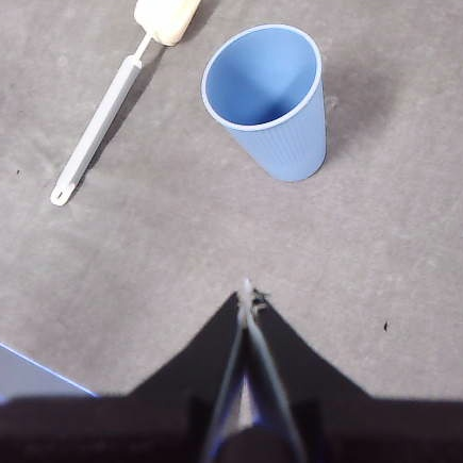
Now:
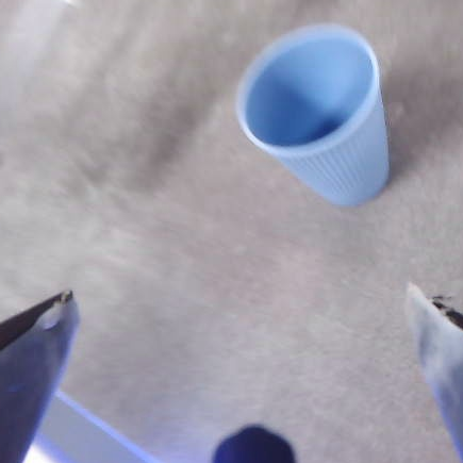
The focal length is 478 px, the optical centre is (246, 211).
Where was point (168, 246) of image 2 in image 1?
[128, 218]
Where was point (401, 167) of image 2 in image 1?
[335, 149]
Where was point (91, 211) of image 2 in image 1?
[48, 187]
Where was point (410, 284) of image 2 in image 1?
[342, 245]
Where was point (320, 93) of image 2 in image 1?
[270, 82]
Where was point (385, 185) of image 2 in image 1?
[323, 164]
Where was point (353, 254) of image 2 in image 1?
[296, 222]
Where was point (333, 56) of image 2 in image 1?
[282, 51]
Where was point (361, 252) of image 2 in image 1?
[302, 220]
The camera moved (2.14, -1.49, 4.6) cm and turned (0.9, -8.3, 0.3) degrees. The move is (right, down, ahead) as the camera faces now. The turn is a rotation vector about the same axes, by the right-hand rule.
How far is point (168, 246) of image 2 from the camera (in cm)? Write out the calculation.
Same point in image 1: (128, 218)
Lens distortion: small
Corrected for the turn = (128, 218) rotated by (-0.9, 8.3, -0.3) degrees = (199, 226)
Disparity in x = 199 - 168 = 31 px
Pixels from centre = 199 - 246 = -47 px
Depth = (focal length * move right - pixels from centre * move ahead) / disparity = (478 * 2.14 - (-47) * 4.6) / 31 = (1022.92 - (-216.2)) / 31 = 1239.12 / 31 = 40.0 cm
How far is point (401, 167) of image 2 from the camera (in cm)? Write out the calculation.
Same point in image 1: (335, 149)
Lens distortion: small
Corrected for the turn = (335, 149) rotated by (-0.9, 8.3, -0.3) degrees = (409, 154)
Disparity in y = 154 - 167 = -13 px
Pixels from centre = 154 - 211 = -57 px
Depth = (focal length * move down - pixels from centre * move ahead) / disparity = (478 * (-1.49) - (-57) * 4.6) / (-13) = (-712.22 - (-262.2)) / (-13) = -450.02 / (-13) = 34.6 cm
